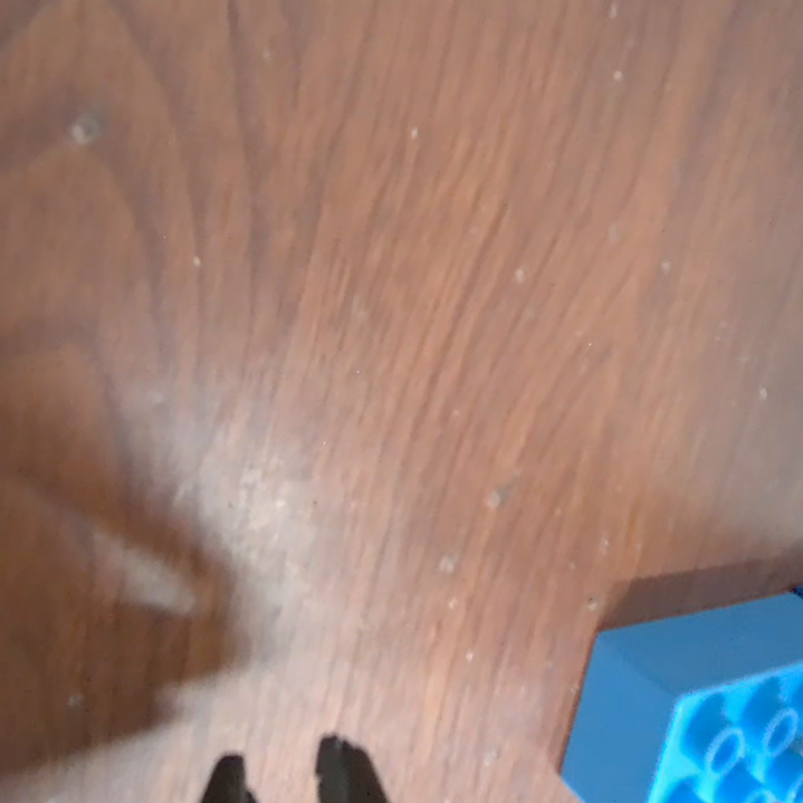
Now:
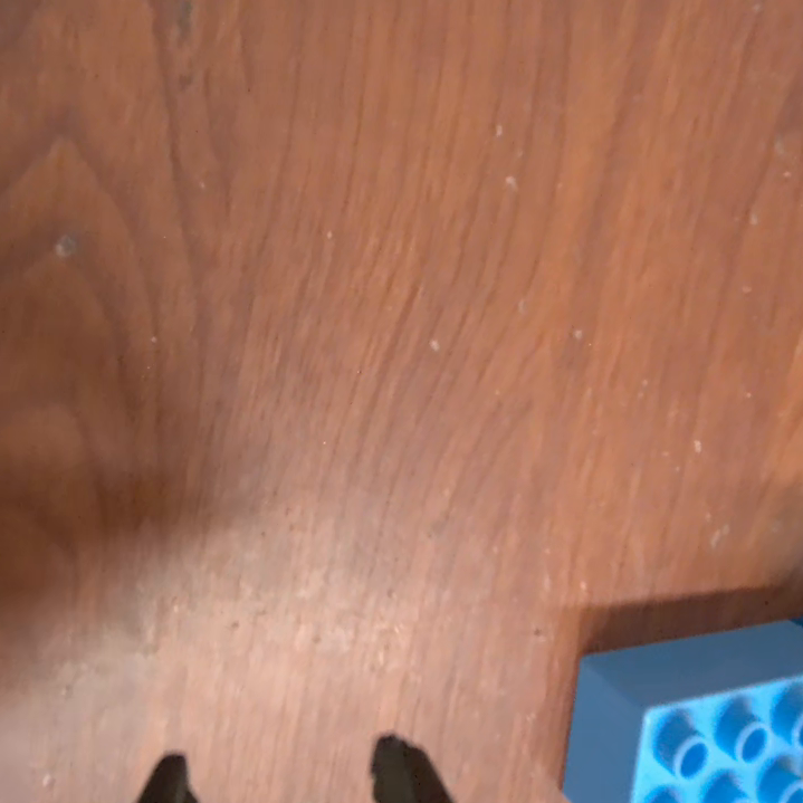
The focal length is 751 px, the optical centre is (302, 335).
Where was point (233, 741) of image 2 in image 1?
[269, 739]
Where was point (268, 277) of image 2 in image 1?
[340, 184]
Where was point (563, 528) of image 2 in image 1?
[627, 486]
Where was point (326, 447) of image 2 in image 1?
[392, 398]
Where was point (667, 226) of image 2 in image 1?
[767, 144]
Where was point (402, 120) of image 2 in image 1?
out of view
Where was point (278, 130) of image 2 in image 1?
out of view
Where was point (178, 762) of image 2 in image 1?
on the gripper
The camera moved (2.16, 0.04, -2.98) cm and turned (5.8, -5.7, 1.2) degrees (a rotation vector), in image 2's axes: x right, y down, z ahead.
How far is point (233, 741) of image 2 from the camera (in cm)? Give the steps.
Match in image 1: (269, 739)
Lens distortion: small, but non-square pixels can throw off triangulation
Depth ≈ 14.7 cm
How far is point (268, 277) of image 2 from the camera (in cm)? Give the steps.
Match in image 1: (340, 184)
Lens distortion: small, but non-square pixels can throw off triangulation
Depth ≈ 13.5 cm
